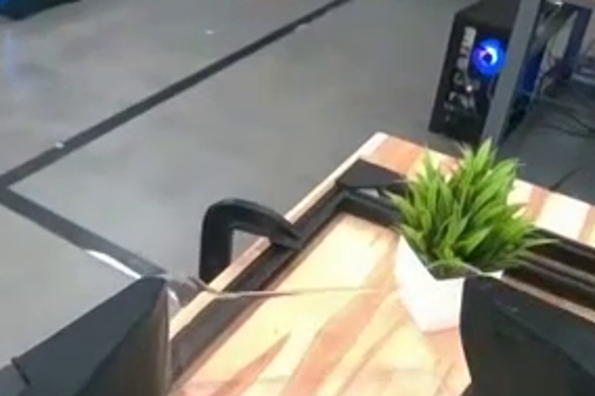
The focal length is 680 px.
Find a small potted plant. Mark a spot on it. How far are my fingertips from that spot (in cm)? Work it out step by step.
Where the fingertips would meet: pixel (324, 307), depth ~ 11.0 cm
Small potted plant: pixel (470, 233), depth ~ 53.1 cm
Ahead = object depth - fingertip depth = 53.1 - 11.0 = 42.1 cm
Right of the fingertips ~ 15.3 cm
Down from the fingertips ~ 1.6 cm
Total distance = sqrt(ahead**2 + right**2 + down**2) = sqrt(42.1**2 + 15.3**2 + 1.6**2) = 44.8 cm
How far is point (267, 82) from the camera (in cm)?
297.3
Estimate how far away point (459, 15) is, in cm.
243.3
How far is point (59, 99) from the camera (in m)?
2.710
